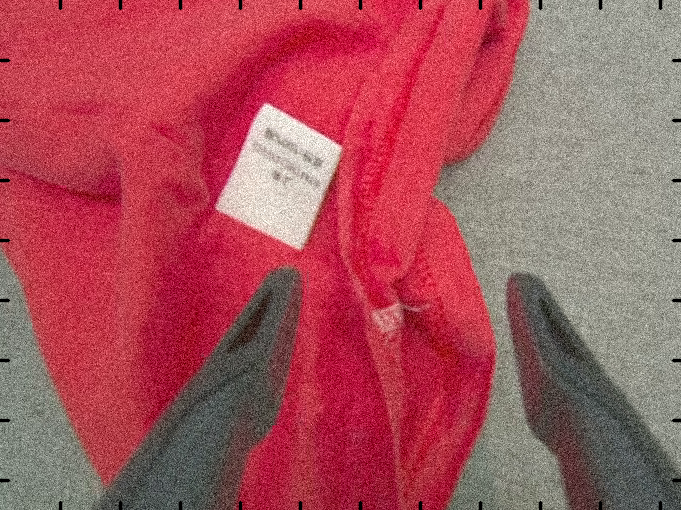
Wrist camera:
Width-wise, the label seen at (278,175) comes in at 0.025 m.
